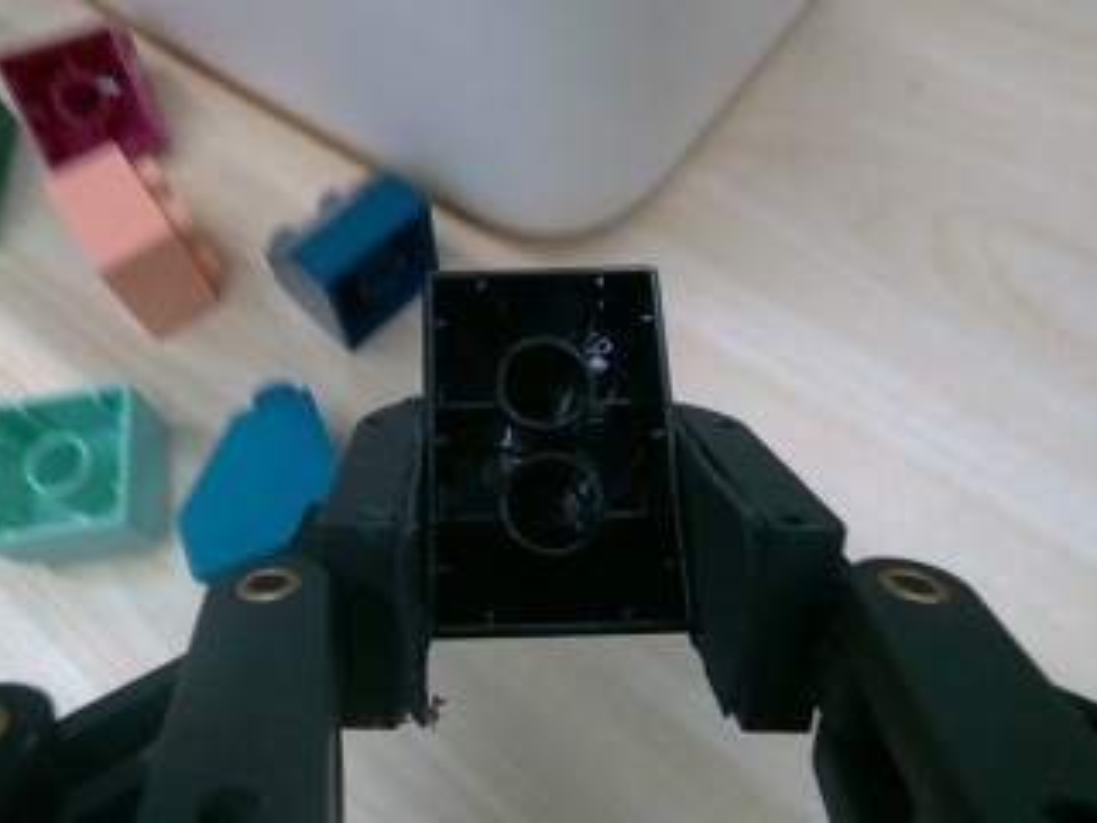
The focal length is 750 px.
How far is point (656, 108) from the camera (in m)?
0.155
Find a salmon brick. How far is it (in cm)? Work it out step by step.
Position in the image: (138, 234)
Endpoints: (94, 263), (180, 206)
Size in pixels = √((180 − 94)² + (263 − 206)²) = 103 px
Physical size ≈ 2.3 cm
Distance from the camera = focal length × physical size ÷ size in pixels = 750 × 2.3 ÷ 103 = 16.7 cm
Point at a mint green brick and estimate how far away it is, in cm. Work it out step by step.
Position in the image: (70, 471)
Endpoints: (70, 392), (70, 560)
Size in pixels = 560 − 392 = 168 px
Physical size ≈ 3.6 cm
Distance from the camera = focal length × physical size ÷ size in pixels = 750 × 3.6 ÷ 168 = 16.1 cm
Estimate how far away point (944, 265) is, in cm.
19.1
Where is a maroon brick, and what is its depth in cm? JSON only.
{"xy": [77, 94], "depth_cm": 20.4}
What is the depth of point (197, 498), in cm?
13.9
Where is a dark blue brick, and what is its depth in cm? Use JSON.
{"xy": [354, 258], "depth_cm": 16.0}
